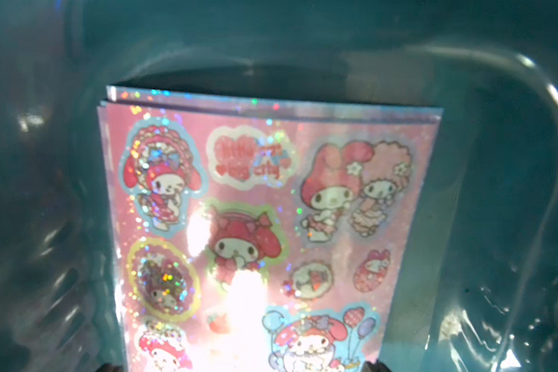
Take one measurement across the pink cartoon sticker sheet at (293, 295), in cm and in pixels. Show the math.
Physical span ~ 9.2 cm
Edges: (117, 283), (390, 302)
Span in the image = sqrt((390 - 117)**2 + (302 - 283)**2) = 274 px
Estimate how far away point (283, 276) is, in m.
0.10
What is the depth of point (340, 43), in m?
0.08
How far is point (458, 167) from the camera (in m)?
0.09
